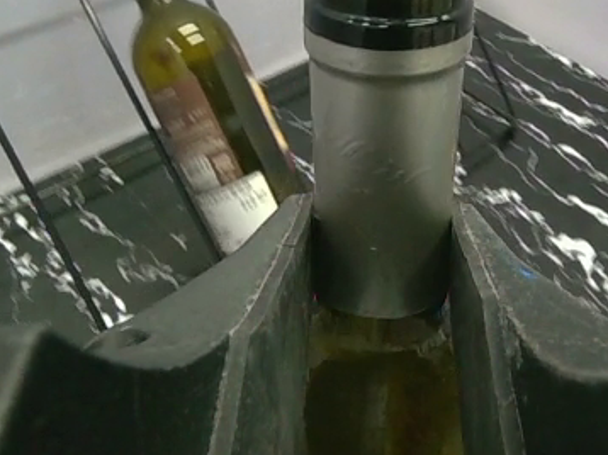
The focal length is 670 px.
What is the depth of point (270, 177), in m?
0.457
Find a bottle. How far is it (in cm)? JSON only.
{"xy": [221, 129], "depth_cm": 44.3}
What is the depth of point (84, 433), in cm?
3.6
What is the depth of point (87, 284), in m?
0.490
